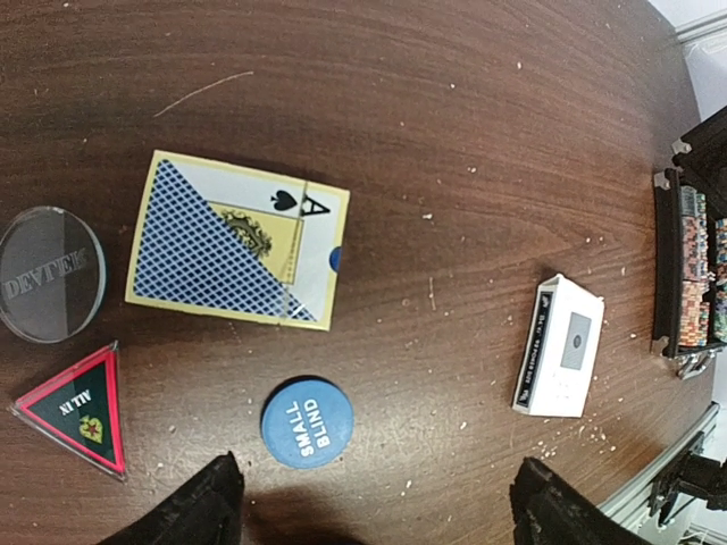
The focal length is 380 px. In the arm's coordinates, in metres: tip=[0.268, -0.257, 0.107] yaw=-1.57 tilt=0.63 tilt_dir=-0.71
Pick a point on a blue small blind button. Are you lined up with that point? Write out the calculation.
Blue small blind button: pixel (307, 422)
Where the gripper would land if it went straight down: (294, 397)
Error right in the picture: about 0.007 m
Error up in the picture: about -0.014 m
Picture right, in the arm's axes = (cos(yaw), sin(yaw)) = (cos(-1.57), sin(-1.57)) = (0.001, -1.000)
Picture up, in the arm's axes = (-sin(yaw), cos(yaw)) = (1.000, 0.001)
Move = error right * picture right + error up * picture up = 0.007 * (0.001, -1.000) + (-0.014) * (1.000, 0.001) = (-0.014, -0.007) m
Target = tip + move = (0.268, -0.257) + (-0.014, -0.007) = (0.254, -0.264) m
Length of the move = sqrt((-0.014)^2 + (-0.007)^2) = 0.016 m
Lined up (within 0.02 m)? 0.016 < 0.02, so yes
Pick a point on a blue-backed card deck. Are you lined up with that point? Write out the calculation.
Blue-backed card deck: pixel (233, 244)
Where the gripper would land if it went straight down: (294, 397)
Error right in the picture: about -0.031 m
Error up in the picture: about 0.071 m
Picture right, in the arm's axes = (cos(yaw), sin(yaw)) = (cos(-1.57), sin(-1.57)) = (0.001, -1.000)
Picture up, in the arm's axes = (-sin(yaw), cos(yaw)) = (1.000, 0.001)
Move = error right * picture right + error up * picture up = -0.031 * (0.001, -1.000) + 0.071 * (1.000, 0.001) = (0.071, 0.031) m
Target = tip + move = (0.268, -0.257) + (0.071, 0.031) = (0.339, -0.226) m
Length of the move = sqrt(0.071^2 + 0.031^2) = 0.077 m
Lined up (within 0.02 m)? 0.077 >= 0.02, so no
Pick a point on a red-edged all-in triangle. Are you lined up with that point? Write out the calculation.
Red-edged all-in triangle: pixel (80, 403)
Where the gripper would land if it went straight down: (294, 397)
Error right in the picture: about -0.107 m
Error up in the picture: about -0.001 m
Picture right, in the arm's axes = (cos(yaw), sin(yaw)) = (cos(-1.57), sin(-1.57)) = (0.001, -1.000)
Picture up, in the arm's axes = (-sin(yaw), cos(yaw)) = (1.000, 0.001)
Move = error right * picture right + error up * picture up = -0.107 * (0.001, -1.000) + (-0.001) * (1.000, 0.001) = (-0.001, 0.107) m
Target = tip + move = (0.268, -0.257) + (-0.001, 0.107) = (0.267, -0.150) m
Length of the move = sqrt((-0.001)^2 + 0.107^2) = 0.107 m
Lined up (within 0.02 m)? 0.107 >= 0.02, so no
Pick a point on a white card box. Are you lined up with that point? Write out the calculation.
White card box: pixel (560, 361)
Where the gripper would land if it went straight down: (294, 397)
Error right in the picture: about 0.176 m
Error up in the picture: about 0.005 m
Picture right, in the arm's axes = (cos(yaw), sin(yaw)) = (cos(-1.57), sin(-1.57)) = (0.001, -1.000)
Picture up, in the arm's axes = (-sin(yaw), cos(yaw)) = (1.000, 0.001)
Move = error right * picture right + error up * picture up = 0.176 * (0.001, -1.000) + 0.005 * (1.000, 0.001) = (0.005, -0.176) m
Target = tip + move = (0.268, -0.257) + (0.005, -0.176) = (0.273, -0.433) m
Length of the move = sqrt(0.005^2 + (-0.176)^2) = 0.176 m
Lined up (within 0.02 m)? 0.176 >= 0.02, so no
